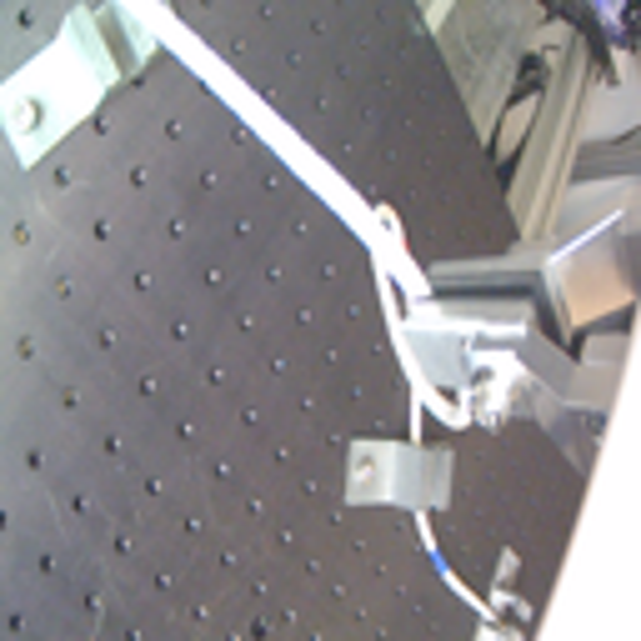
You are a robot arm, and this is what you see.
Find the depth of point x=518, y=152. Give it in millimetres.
615
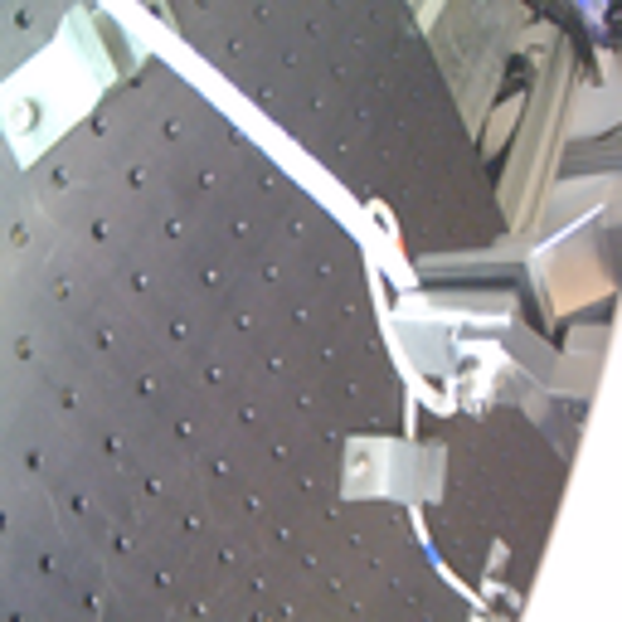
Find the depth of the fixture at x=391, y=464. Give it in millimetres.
311
